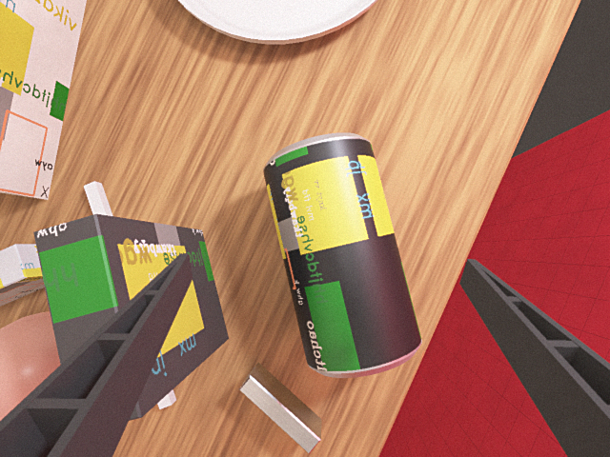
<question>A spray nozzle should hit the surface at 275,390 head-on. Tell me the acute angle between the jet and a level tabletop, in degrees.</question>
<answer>0 deg</answer>
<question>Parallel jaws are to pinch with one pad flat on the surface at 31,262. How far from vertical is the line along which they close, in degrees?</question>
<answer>90 deg</answer>
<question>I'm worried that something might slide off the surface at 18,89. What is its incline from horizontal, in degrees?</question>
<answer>90 deg</answer>
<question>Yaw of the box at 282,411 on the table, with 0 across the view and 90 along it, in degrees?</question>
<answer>40 deg</answer>
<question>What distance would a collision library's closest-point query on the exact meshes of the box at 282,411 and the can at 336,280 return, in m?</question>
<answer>0.033m</answer>
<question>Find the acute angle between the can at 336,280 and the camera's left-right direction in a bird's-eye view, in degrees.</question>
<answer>77 deg</answer>
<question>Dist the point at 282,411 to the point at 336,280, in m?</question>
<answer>0.097m</answer>
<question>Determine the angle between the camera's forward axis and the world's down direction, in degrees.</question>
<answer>5 deg</answer>
